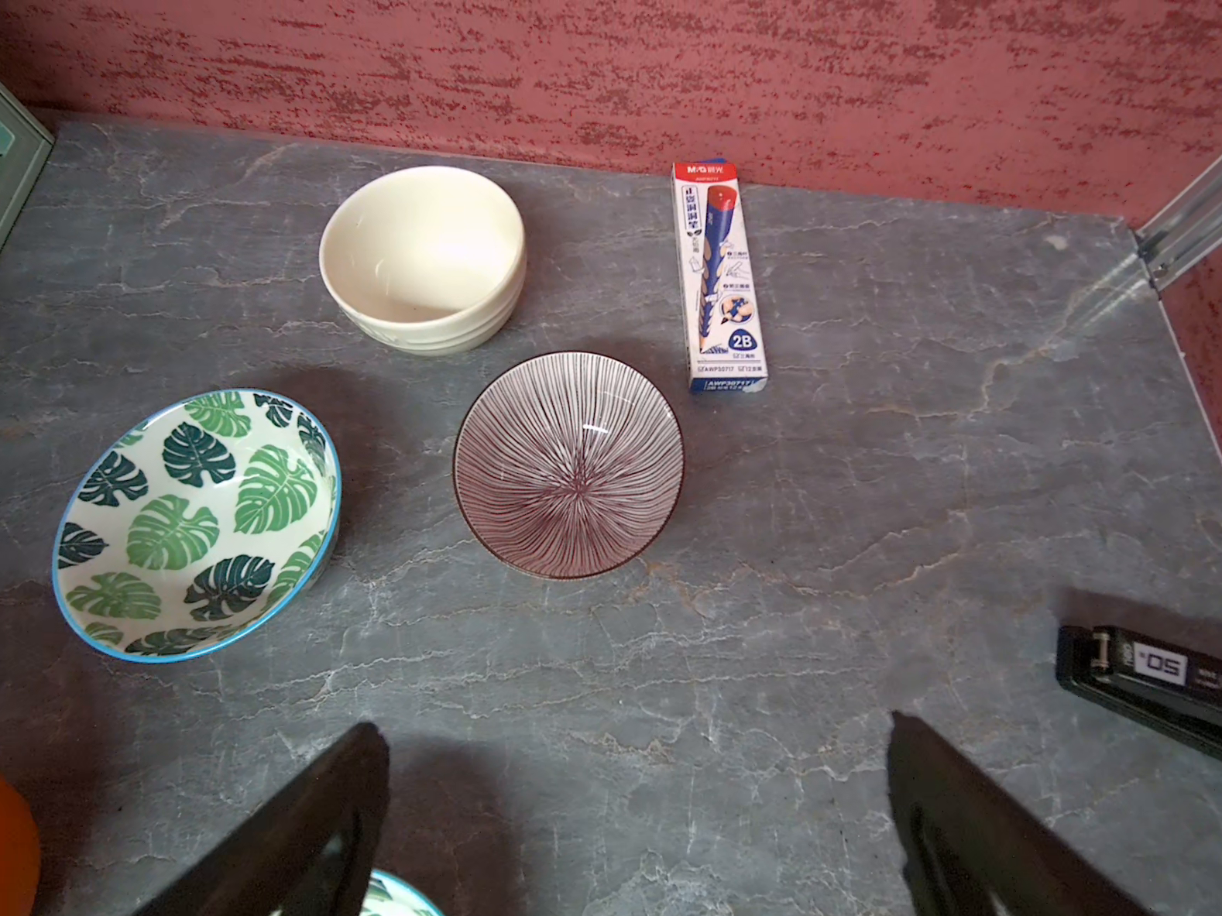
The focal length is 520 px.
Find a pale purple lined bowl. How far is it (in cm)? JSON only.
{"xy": [568, 462], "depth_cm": 30.4}
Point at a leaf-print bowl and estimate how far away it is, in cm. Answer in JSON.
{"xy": [200, 517], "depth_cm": 28.1}
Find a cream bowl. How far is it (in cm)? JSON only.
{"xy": [423, 240], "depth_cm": 34.0}
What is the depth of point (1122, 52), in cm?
33.5
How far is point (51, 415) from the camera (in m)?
0.32
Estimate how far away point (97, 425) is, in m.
0.32
